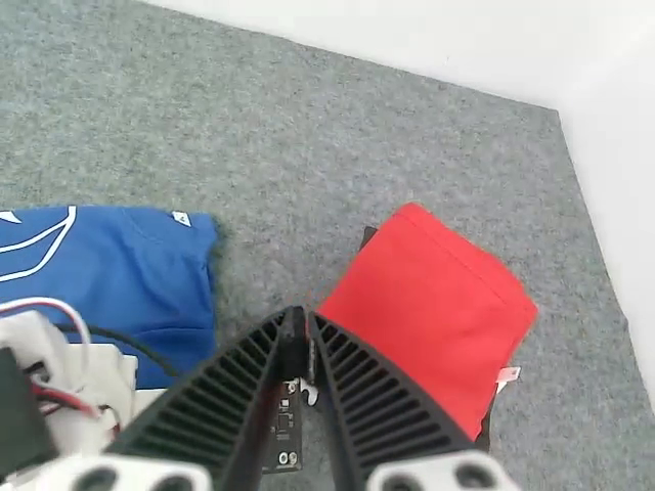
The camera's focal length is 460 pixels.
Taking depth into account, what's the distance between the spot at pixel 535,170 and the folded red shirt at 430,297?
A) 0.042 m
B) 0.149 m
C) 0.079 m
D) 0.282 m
D)
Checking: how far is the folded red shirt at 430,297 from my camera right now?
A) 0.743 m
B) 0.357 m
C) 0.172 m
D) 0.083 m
B)
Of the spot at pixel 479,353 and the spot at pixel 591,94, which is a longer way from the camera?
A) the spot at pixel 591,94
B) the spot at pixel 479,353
A)
